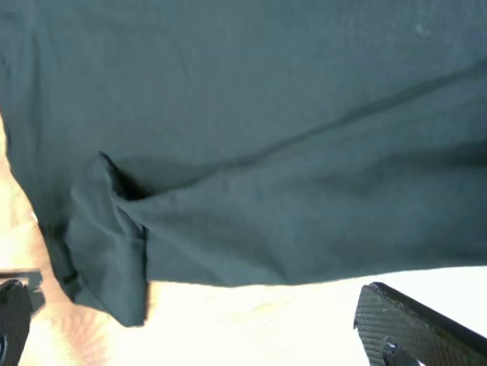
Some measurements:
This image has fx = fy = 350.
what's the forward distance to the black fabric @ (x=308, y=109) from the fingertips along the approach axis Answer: about 6.8 in
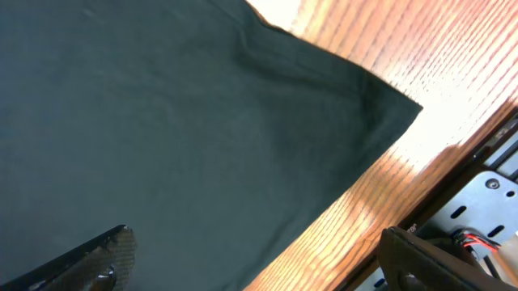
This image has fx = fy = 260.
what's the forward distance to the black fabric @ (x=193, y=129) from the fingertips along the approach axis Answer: about 6.8 in
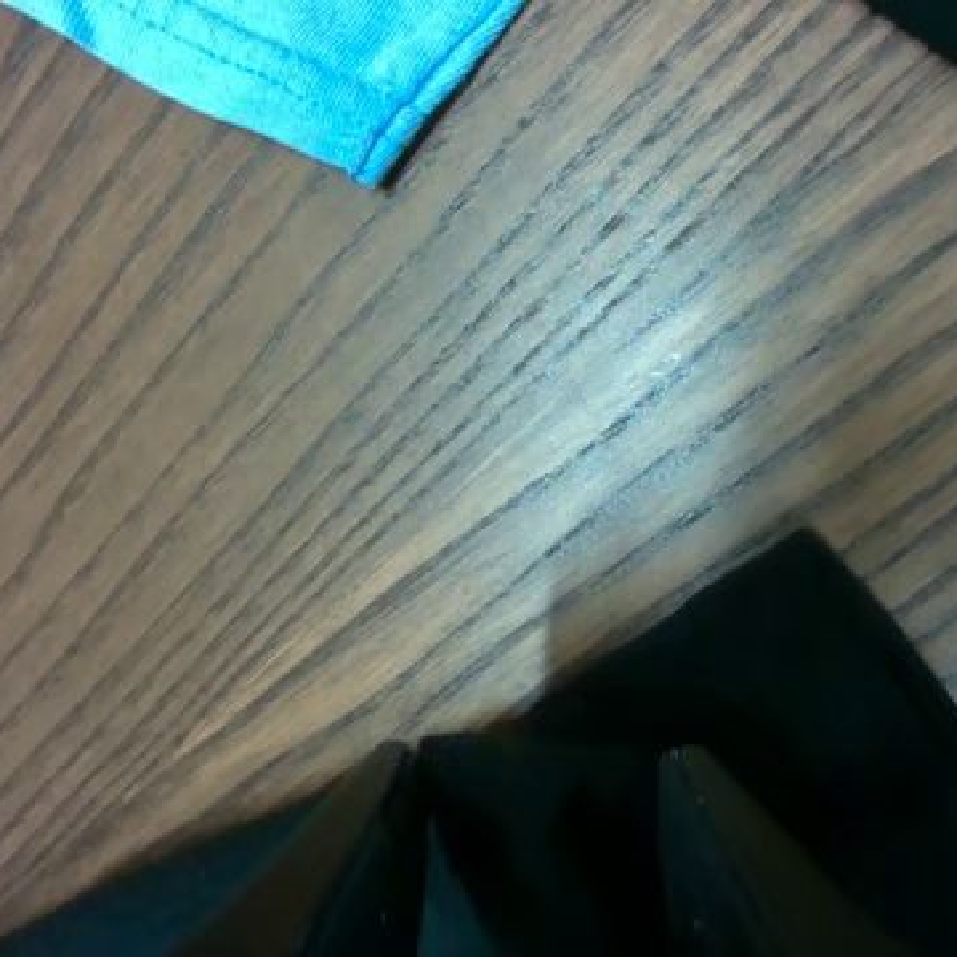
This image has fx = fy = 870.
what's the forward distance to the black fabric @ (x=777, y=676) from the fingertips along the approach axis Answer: about 1.2 in
